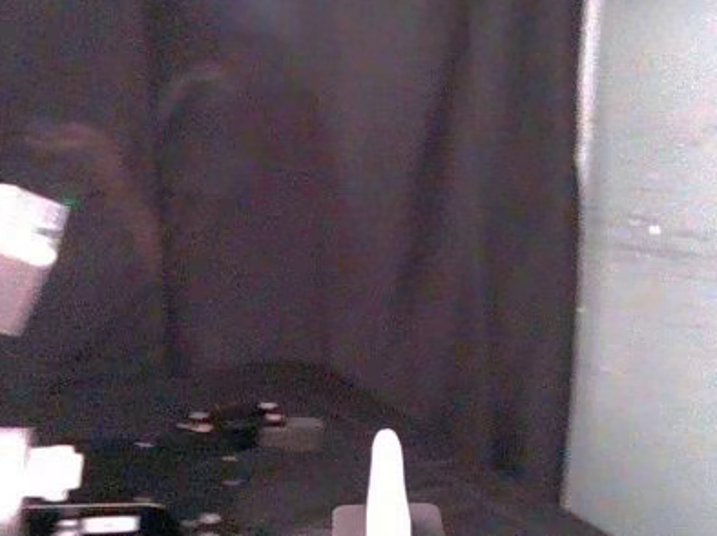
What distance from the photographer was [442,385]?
0.926 metres

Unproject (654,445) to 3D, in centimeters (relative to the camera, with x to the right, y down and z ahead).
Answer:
(34.2, 20.6, 84.2)

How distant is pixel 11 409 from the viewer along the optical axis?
2.415ft

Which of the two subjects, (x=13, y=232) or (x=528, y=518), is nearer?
(x=13, y=232)

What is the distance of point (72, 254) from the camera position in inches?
29.50

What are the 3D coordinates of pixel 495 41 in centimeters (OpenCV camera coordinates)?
(15.8, -26.4, 83.5)

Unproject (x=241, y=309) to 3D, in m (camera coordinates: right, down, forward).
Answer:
(-0.139, 0.049, 0.853)

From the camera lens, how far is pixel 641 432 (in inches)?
33.74

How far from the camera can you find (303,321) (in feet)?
2.902

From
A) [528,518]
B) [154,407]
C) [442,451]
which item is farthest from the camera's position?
[154,407]

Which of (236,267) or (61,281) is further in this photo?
(236,267)

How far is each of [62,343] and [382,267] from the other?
0.376 meters

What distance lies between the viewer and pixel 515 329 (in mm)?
899

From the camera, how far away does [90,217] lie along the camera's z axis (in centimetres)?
74.9

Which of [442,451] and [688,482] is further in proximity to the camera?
[688,482]

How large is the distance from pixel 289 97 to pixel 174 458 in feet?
1.726

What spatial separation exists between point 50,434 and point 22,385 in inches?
4.05

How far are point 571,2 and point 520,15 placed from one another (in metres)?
0.062

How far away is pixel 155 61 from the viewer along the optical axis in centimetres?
73.8

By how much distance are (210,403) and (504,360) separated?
0.373 metres

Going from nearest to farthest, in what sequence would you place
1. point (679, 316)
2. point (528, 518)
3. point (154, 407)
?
1. point (528, 518)
2. point (154, 407)
3. point (679, 316)

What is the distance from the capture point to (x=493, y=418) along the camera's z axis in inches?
36.53

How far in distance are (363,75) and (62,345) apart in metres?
0.450
